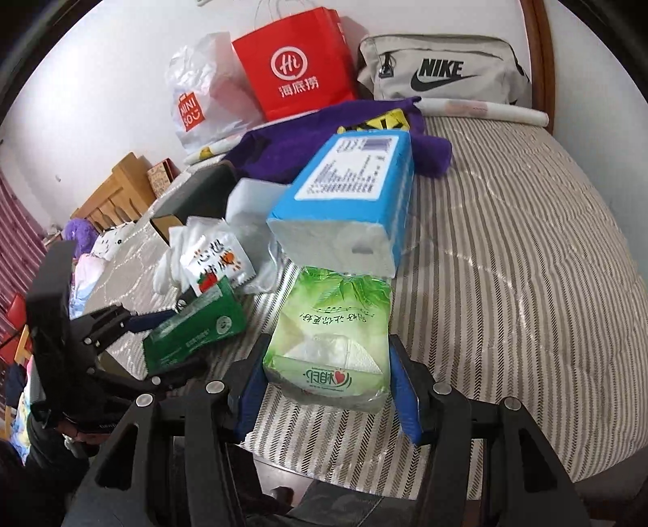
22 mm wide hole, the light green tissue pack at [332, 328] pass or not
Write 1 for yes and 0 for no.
0
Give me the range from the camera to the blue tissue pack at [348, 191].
166 mm, roughly.
